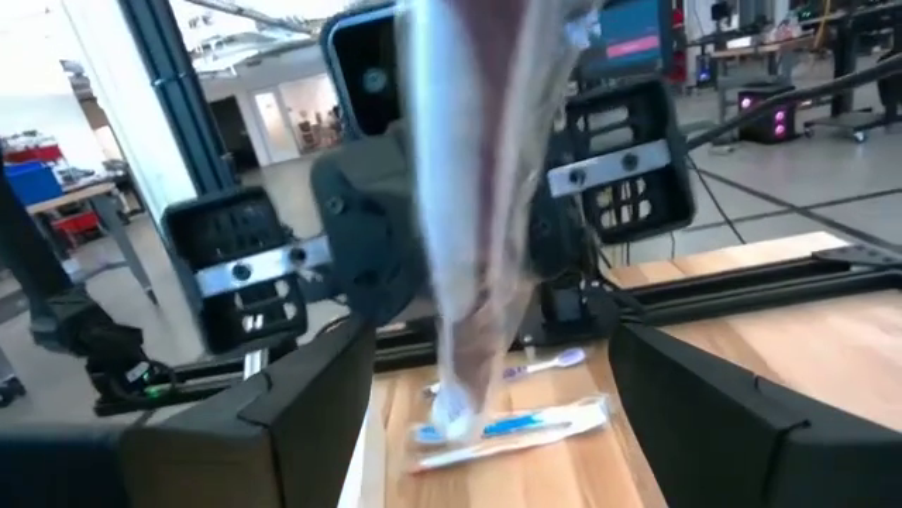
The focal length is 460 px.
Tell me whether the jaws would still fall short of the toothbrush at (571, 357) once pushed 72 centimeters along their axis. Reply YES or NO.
NO
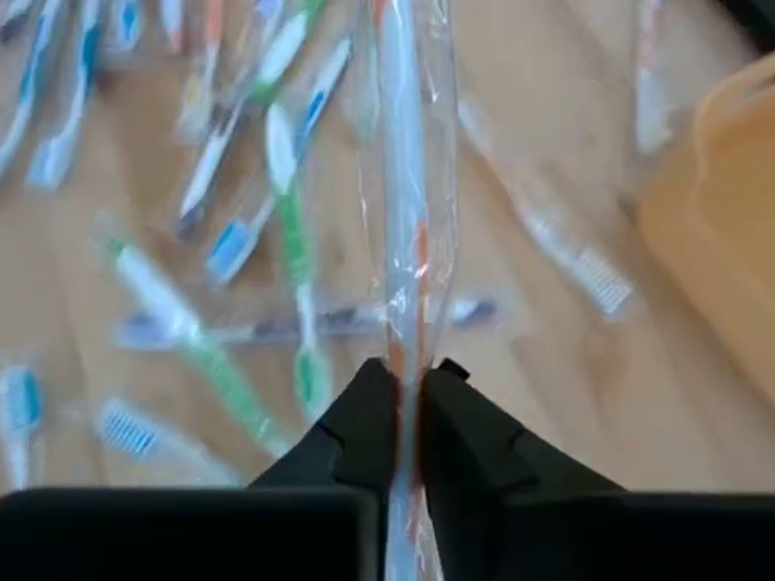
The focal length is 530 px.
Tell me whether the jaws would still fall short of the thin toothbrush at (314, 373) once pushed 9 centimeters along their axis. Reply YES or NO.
YES
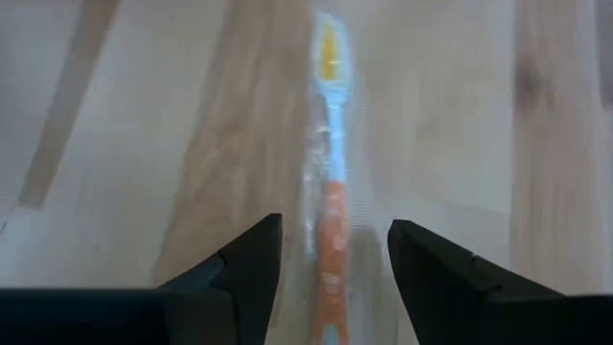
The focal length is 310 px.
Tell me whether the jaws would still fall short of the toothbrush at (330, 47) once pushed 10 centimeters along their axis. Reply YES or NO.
NO
